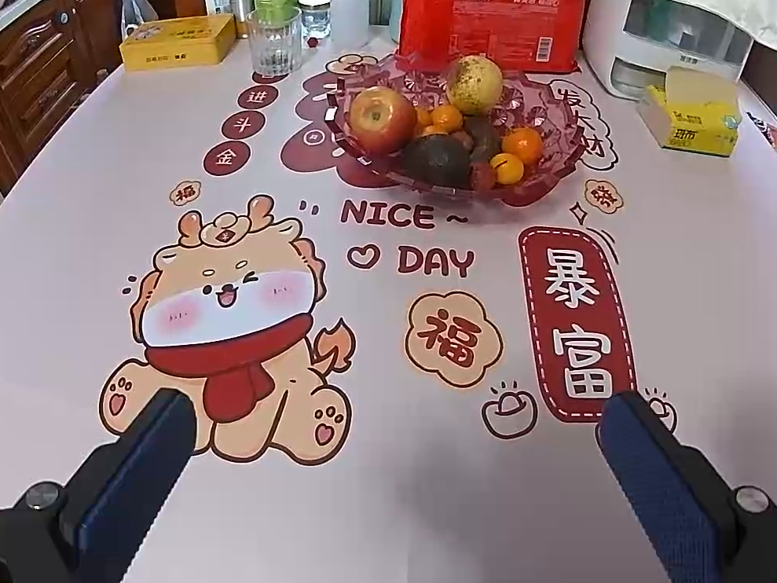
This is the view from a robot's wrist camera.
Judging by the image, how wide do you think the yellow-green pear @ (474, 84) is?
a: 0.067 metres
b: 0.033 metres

a: 0.067 metres

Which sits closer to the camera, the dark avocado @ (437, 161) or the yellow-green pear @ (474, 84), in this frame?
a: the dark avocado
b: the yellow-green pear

a: the dark avocado

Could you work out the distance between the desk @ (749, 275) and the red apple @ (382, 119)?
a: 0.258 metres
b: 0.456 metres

b: 0.456 metres

